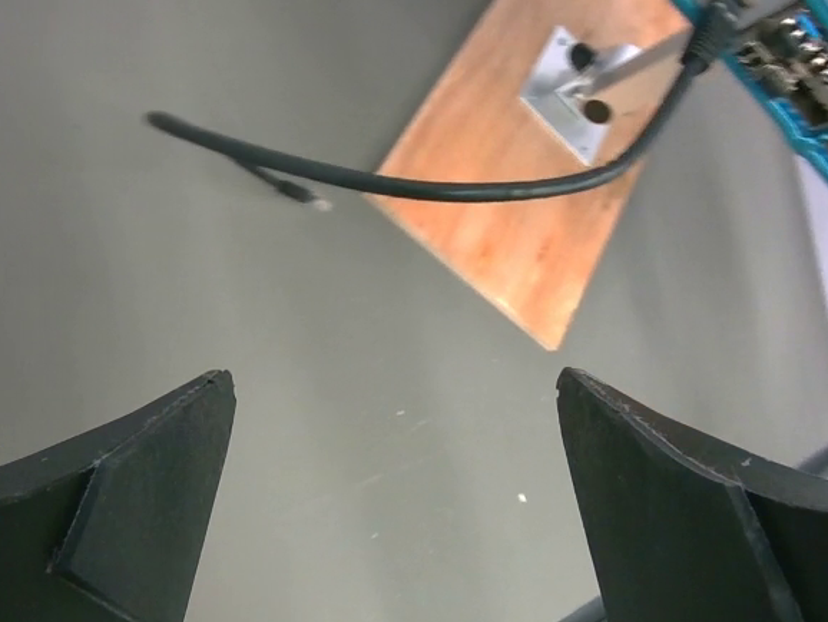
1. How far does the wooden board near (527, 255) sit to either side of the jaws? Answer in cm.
Right: 11.9 cm.
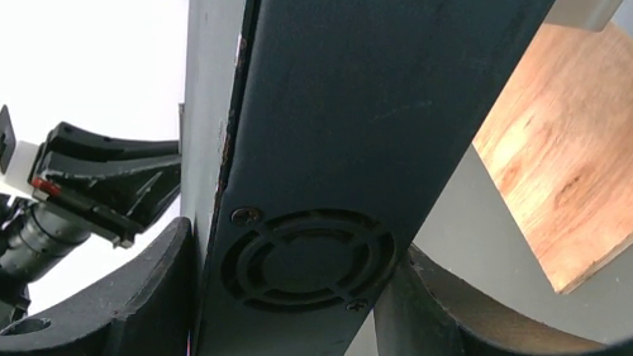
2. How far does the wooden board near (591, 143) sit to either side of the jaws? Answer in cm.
Right: 22.0 cm.
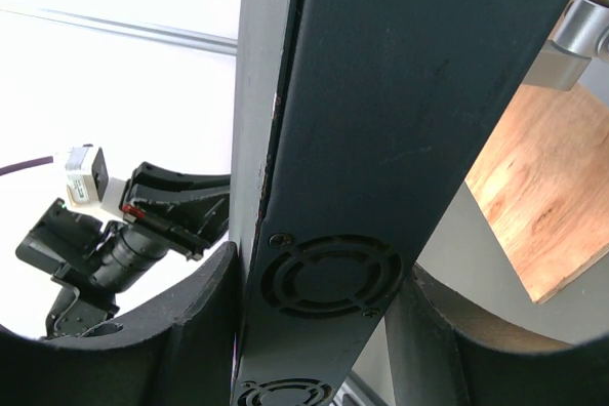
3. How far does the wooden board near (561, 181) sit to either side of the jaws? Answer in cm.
Right: 22.0 cm.
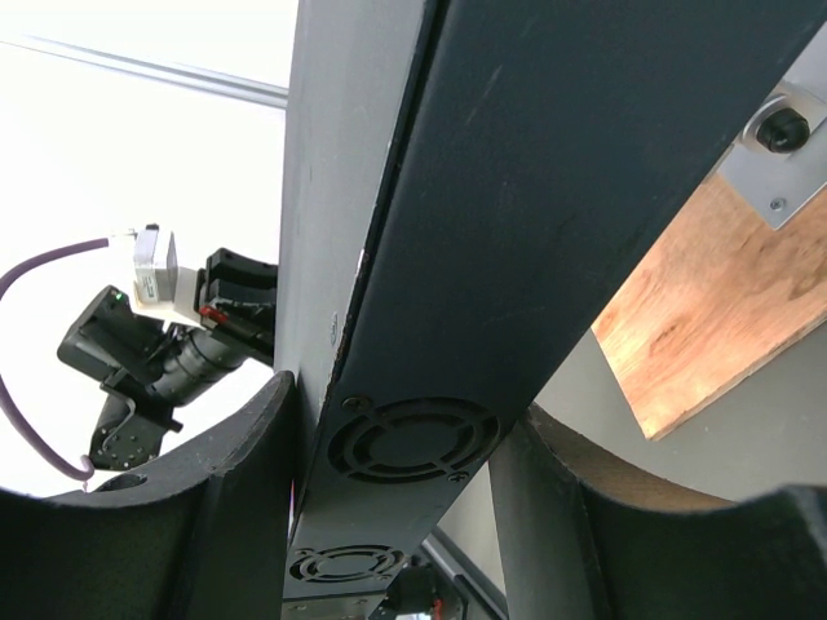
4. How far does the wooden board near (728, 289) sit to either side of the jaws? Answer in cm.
Right: 22.3 cm.
